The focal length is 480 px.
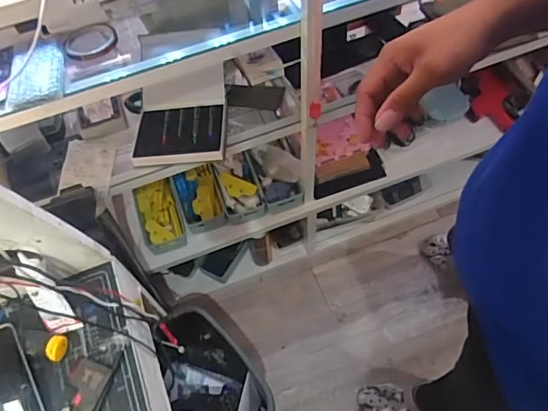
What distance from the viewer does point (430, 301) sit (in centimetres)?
140.4

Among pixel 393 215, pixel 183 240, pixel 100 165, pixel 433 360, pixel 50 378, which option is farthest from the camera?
pixel 393 215

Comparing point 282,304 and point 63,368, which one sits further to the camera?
point 282,304

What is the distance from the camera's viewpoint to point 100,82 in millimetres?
749

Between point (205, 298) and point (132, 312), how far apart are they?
0.773 metres

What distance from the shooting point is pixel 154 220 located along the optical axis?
120.5cm

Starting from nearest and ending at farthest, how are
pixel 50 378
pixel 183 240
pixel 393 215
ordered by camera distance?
pixel 50 378, pixel 183 240, pixel 393 215

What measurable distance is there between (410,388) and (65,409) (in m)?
0.905

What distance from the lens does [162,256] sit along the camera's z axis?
1177mm

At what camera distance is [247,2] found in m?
0.912

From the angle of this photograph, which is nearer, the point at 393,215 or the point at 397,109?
the point at 397,109

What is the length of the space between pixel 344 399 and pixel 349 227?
0.493 metres

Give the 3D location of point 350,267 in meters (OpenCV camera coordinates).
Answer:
(0.236, 0.190, 1.473)

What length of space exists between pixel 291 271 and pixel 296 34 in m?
0.822

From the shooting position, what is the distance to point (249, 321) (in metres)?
1.398

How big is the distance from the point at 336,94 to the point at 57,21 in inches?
32.17

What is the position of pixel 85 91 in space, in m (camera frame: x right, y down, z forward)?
(-0.297, -0.180, 0.742)

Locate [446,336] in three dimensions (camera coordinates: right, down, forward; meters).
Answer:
(0.485, 0.369, 1.353)

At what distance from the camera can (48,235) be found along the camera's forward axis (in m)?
0.579

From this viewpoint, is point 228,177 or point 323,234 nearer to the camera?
point 228,177

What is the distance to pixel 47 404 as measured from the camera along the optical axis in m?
0.585

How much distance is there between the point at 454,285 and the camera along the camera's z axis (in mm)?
1399

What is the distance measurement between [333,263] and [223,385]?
618 millimetres
